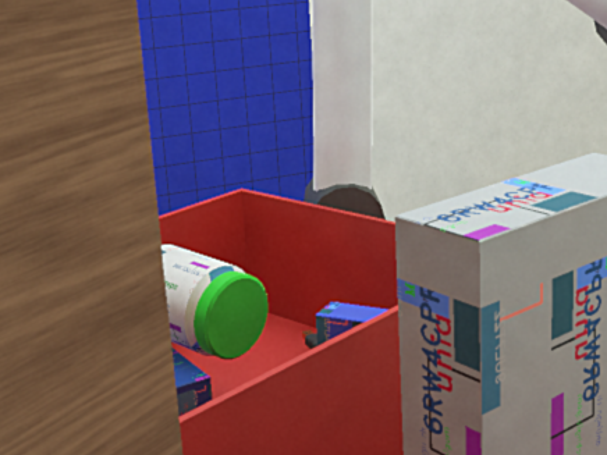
The jar @ [212, 304] appears at a camera distance of 0.76 metres.
The straight-line distance between the jar @ [212, 304] and the box @ [539, 356] is 0.28 metres.
From the lens, the box @ [539, 356] is about 0.55 metres away.
Between pixel [538, 312] and pixel [128, 117], the object deeper in the scene is pixel [538, 312].
